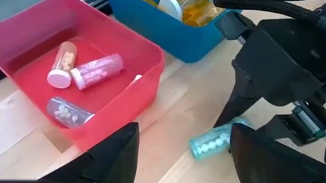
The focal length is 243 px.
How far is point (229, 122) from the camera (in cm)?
26.0
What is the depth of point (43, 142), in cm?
26.2
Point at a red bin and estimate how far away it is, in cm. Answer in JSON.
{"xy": [3, 33], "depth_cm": 27.8}
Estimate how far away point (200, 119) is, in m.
0.28
